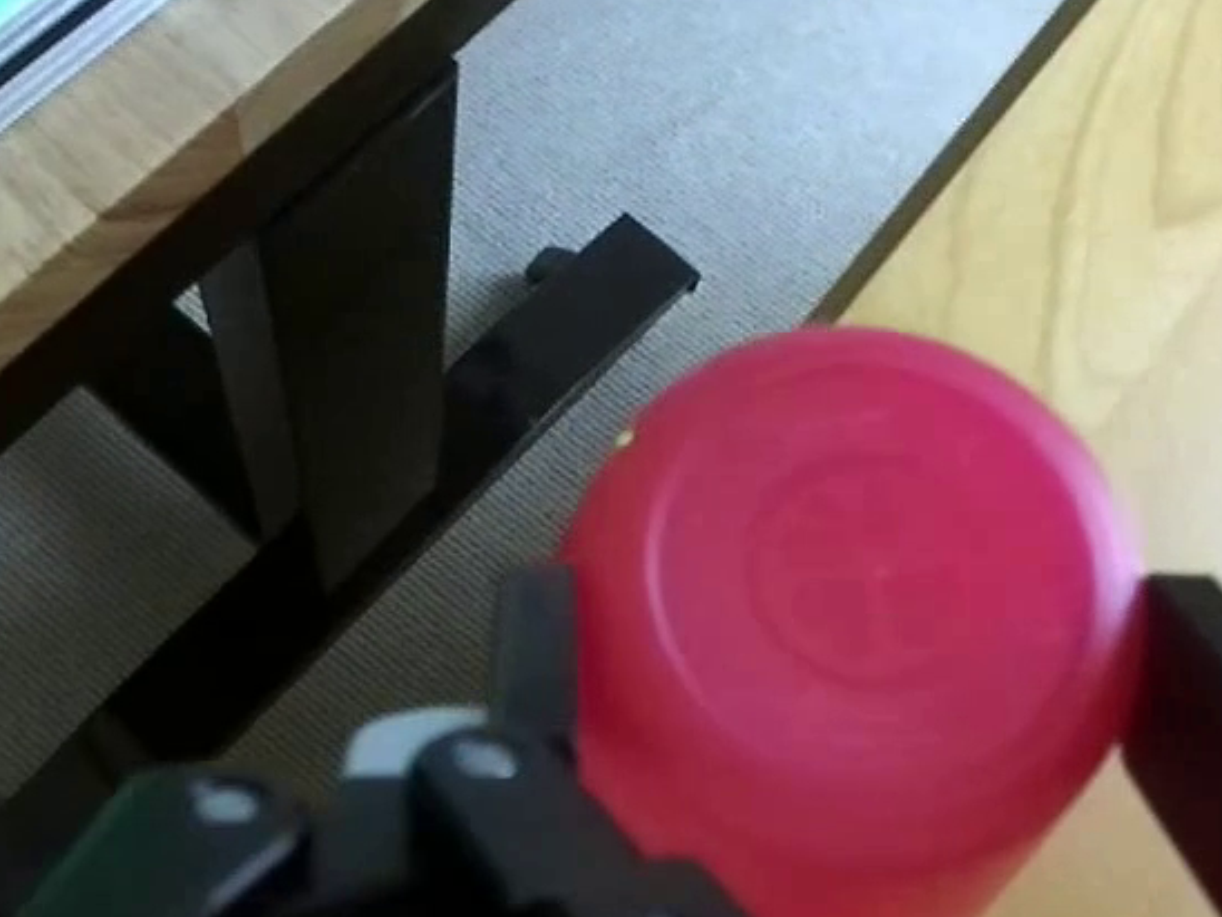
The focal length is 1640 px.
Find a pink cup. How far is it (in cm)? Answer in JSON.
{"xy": [850, 549], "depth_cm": 15.8}
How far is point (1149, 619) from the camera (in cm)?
15.9
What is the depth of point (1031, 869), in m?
0.363
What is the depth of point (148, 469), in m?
1.186
